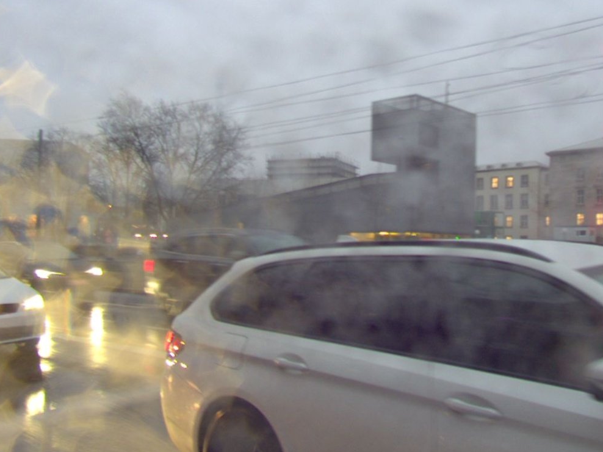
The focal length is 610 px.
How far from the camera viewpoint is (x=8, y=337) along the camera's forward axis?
867 centimetres

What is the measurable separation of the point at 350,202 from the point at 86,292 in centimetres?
3865

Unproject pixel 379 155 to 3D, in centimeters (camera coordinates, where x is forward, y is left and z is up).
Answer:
(5080, -671, 576)

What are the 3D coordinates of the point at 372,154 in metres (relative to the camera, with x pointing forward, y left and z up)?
(51.42, -6.15, 5.97)

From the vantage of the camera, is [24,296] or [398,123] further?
[398,123]

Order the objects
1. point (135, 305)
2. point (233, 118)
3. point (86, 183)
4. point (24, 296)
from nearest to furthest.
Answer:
1. point (24, 296)
2. point (135, 305)
3. point (233, 118)
4. point (86, 183)

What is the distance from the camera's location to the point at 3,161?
272 feet

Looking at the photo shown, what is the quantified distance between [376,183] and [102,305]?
37.5 m

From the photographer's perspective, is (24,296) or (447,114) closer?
(24,296)

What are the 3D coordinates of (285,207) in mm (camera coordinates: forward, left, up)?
(59423, 1374, 1797)

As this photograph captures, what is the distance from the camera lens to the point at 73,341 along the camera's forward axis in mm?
15553

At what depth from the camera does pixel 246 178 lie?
108ft

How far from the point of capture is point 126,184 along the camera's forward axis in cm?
7383

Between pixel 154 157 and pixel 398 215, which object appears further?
pixel 154 157

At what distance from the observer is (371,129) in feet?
169

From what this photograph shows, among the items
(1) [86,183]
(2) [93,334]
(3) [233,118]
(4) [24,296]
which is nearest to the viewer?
(4) [24,296]

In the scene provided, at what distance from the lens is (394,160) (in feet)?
164

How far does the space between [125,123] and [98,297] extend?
60.9 metres

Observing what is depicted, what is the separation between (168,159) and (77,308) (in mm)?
67949

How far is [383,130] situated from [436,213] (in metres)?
8.07

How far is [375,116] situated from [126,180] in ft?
136

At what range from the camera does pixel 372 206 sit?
51300 mm

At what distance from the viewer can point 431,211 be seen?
49.8m
